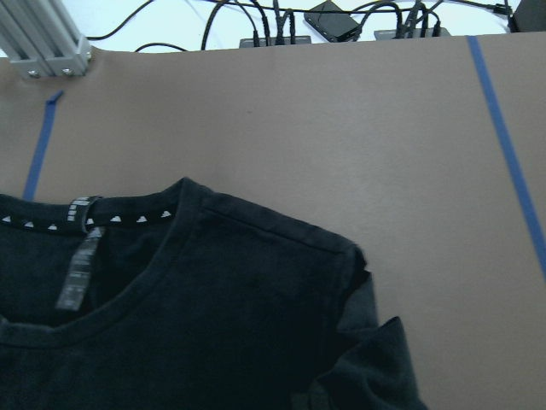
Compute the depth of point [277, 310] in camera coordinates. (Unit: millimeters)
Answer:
276 mm.
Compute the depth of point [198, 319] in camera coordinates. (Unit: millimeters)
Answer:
276 mm.
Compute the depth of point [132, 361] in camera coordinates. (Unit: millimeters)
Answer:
265 mm.
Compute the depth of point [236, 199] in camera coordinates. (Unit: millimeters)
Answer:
309 mm.
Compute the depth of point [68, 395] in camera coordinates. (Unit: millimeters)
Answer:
259 mm.
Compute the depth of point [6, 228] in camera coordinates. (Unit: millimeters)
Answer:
315 mm.
